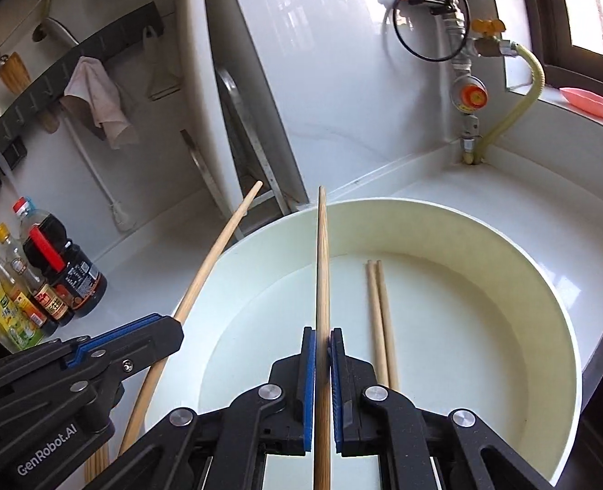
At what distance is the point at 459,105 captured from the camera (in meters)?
0.311

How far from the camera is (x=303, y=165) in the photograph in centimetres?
32.2

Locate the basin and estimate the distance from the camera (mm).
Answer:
(547, 290), 124 mm

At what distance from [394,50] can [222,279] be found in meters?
0.344

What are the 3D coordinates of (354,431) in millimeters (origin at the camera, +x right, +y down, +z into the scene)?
(14, 50, 63)

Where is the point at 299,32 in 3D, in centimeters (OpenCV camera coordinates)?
(-0.7, -22.9, 23.8)

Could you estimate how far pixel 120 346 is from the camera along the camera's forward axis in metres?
0.093

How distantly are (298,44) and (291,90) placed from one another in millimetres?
56

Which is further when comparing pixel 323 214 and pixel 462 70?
pixel 462 70

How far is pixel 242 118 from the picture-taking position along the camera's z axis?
0.291m

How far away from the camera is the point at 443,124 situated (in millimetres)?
377

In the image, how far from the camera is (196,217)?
20.87 inches

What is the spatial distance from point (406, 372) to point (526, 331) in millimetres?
96

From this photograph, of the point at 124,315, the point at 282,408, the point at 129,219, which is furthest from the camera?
the point at 129,219

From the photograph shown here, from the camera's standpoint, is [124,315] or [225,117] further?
[124,315]

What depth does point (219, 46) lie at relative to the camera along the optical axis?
0.916 ft

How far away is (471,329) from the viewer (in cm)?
18.0
